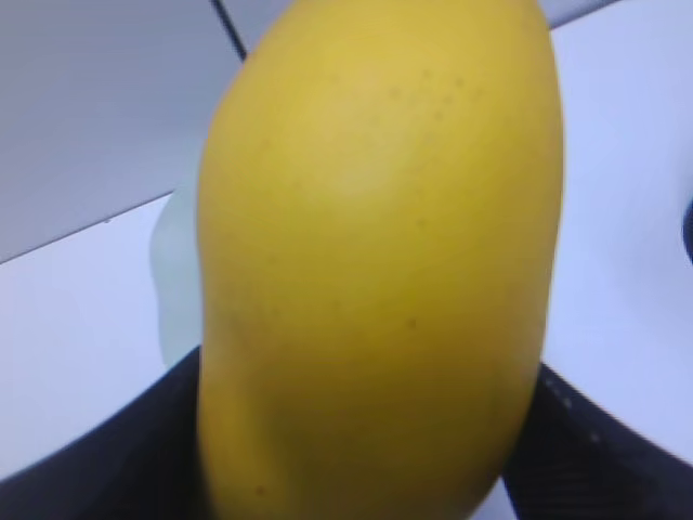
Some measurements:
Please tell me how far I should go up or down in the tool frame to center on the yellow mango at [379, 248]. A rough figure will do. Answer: You need 2 inches up.
